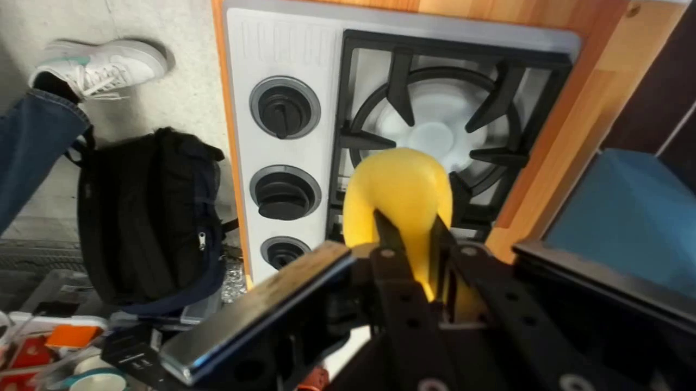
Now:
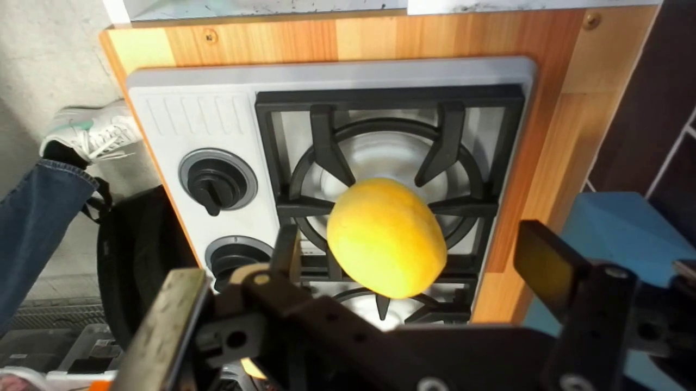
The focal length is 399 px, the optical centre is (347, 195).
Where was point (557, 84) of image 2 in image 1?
[593, 60]
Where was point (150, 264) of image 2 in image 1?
[135, 209]
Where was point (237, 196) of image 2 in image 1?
[302, 124]
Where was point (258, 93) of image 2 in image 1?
[345, 30]
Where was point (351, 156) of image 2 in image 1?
[413, 99]
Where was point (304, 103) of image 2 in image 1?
[388, 43]
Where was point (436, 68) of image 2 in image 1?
[502, 30]
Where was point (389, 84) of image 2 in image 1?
[460, 38]
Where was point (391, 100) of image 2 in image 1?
[463, 51]
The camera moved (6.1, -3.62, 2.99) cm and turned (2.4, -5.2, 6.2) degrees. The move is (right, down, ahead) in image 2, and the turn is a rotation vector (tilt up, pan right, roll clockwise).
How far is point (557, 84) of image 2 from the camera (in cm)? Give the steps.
Same point in image 1: (593, 60)
Lens distortion: small
With the camera's turn undone = (593, 60) rotated by (-2.4, 5.2, -6.2) degrees = (625, 42)
Disparity in x = 625 - 557 = 68 px
Pixels from centre = 625 - 347 = 278 px
Depth = (focal length * move right - pixels from centre * move ahead) / disparity = (399 * 6.1 - 278 * 2.99) / 68 = (2433.9 - 831.22) / 68 = 1602.68 / 68 = 23.6 cm
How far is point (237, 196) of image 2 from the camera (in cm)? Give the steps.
Same point in image 1: (302, 124)
Lens distortion: small
With the camera's turn undone = (302, 124) rotated by (-2.4, 5.2, -6.2) degrees = (332, 145)
Disparity in x = 332 - 237 = 95 px
Pixels from centre = 332 - 347 = -15 px
Depth = (focal length * move right - pixels from centre * move ahead) / disparity = (399 * 6.1 - (-15) * 2.99) / 95 = (2433.9 - (-44.85)) / 95 = 2478.75 / 95 = 26.1 cm
